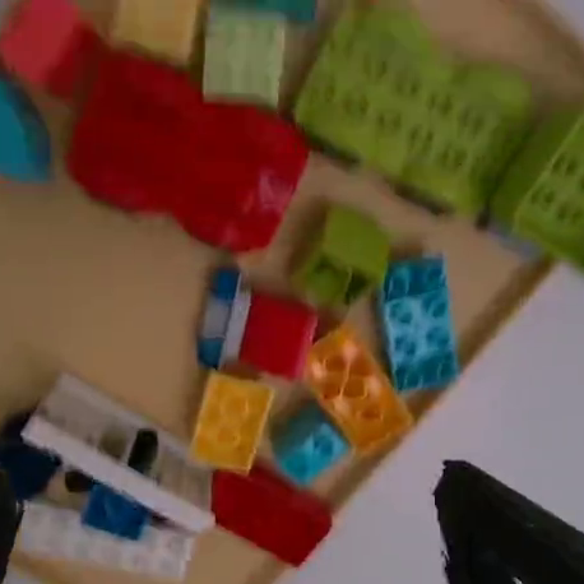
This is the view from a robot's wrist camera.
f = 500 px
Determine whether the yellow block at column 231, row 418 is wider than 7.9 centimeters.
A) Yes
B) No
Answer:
B)
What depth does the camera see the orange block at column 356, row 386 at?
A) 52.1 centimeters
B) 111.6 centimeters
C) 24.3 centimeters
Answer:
C)
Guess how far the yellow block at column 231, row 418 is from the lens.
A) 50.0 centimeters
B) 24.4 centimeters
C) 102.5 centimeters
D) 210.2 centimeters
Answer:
B)
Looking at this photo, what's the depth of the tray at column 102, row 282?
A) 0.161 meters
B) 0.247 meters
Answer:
B)
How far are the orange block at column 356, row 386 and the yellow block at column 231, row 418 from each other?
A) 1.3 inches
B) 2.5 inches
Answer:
B)
